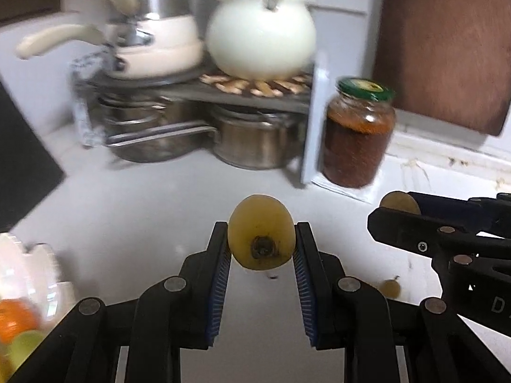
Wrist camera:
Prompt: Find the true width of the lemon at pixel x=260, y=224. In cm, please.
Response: ~2.7 centimeters

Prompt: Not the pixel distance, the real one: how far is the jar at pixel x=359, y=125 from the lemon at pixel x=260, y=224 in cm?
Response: ~27.9 centimeters

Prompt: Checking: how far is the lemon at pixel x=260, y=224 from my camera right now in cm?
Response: ~11.0 centimeters

